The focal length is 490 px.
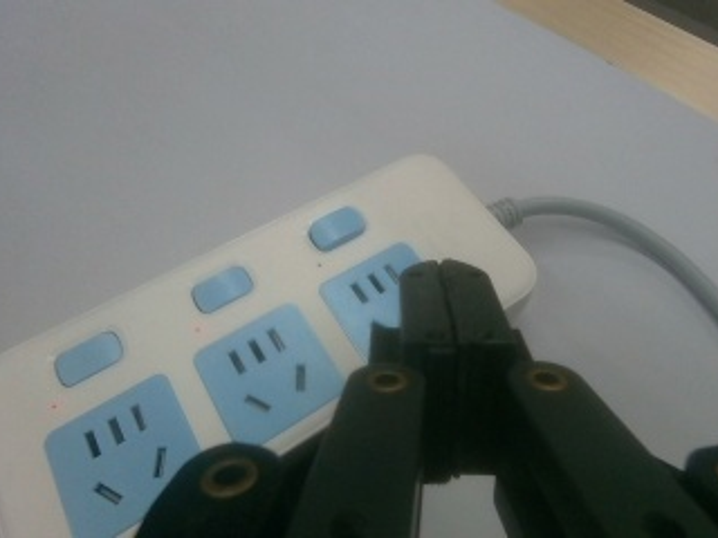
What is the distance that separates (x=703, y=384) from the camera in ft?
0.553

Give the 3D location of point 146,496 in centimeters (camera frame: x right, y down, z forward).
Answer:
(-5.4, 5.9, 13.0)

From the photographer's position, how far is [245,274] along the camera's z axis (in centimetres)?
16.2

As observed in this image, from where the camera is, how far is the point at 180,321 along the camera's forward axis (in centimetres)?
15.4

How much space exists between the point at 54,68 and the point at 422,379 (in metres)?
0.272

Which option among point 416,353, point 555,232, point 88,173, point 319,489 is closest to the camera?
point 319,489

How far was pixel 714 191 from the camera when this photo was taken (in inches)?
8.36

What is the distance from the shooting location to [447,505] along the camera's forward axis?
6.01 inches

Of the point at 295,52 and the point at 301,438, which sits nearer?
the point at 301,438

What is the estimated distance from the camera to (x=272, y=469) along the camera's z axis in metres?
0.059

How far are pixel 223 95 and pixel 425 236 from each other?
5.52 inches

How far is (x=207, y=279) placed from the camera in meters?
0.161

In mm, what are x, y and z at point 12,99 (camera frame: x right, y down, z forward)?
(-166, -81, 246)

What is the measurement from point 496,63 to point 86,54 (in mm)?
214

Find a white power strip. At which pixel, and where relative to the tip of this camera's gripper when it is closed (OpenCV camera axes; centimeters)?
(146, 346), offset (-8.0, 1.7, 3.9)

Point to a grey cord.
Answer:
(683,270)

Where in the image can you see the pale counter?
(146, 124)

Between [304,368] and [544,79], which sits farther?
[544,79]

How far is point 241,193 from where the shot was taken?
21.6 centimetres

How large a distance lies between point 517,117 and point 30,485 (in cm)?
23.4
